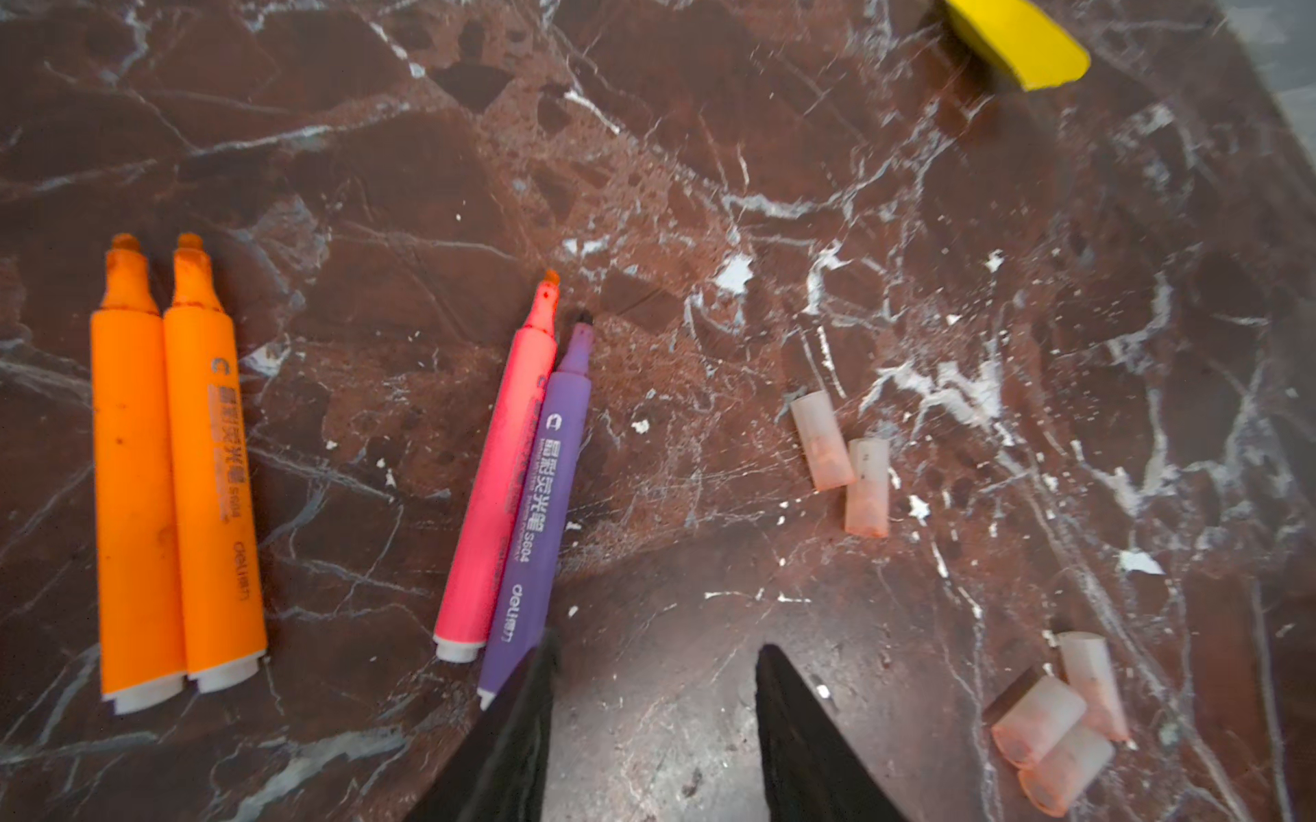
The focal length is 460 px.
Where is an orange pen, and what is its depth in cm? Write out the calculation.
Position in the image: (212, 489)
Opposite edges: (193, 234), (229, 686)
Apparent size = sqrt((229 - 193)^2 + (686 - 234)^2) = 453 px
Physical size: about 12.3 cm
Distance = focal length * physical size / apparent size = 460 * 12.3 / 453 = 12.5 cm
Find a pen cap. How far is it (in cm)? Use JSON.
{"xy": [811, 409], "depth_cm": 18.6}
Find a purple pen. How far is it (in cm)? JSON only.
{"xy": [545, 498], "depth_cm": 14.6}
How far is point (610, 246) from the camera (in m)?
0.189
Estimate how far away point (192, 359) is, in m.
0.130
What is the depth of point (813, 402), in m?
0.186
